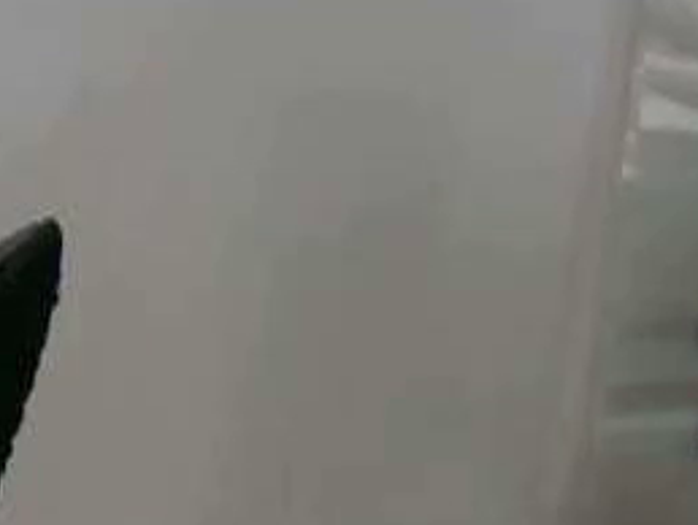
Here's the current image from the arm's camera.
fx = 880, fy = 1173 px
The spot at (142, 220) sits fifty-one centimetres from the camera.
Taking depth into account, the spot at (288, 455) and the spot at (656, 428) are twenty-two centimetres apart.
The estimated distance from the spot at (142, 220) to the spot at (25, 136) is seven centimetres.
The spot at (656, 428) sits fifty-one centimetres from the camera.
